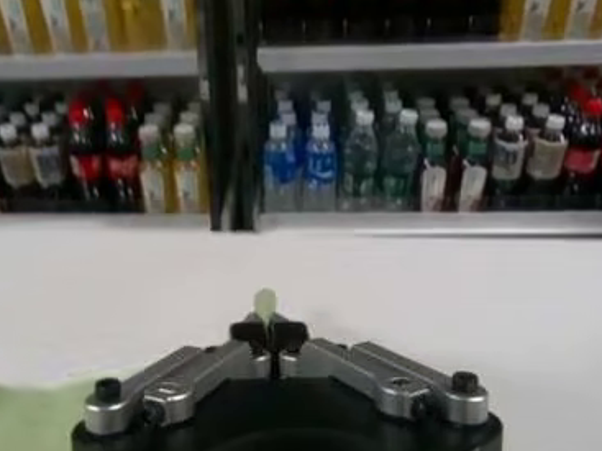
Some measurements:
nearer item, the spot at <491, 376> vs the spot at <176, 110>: the spot at <491, 376>
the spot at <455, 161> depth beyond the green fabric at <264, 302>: 82.3 cm
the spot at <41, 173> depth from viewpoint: 106.8 cm
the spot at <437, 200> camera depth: 110.4 cm
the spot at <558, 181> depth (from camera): 110.3 cm
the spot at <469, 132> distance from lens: 105.2 cm
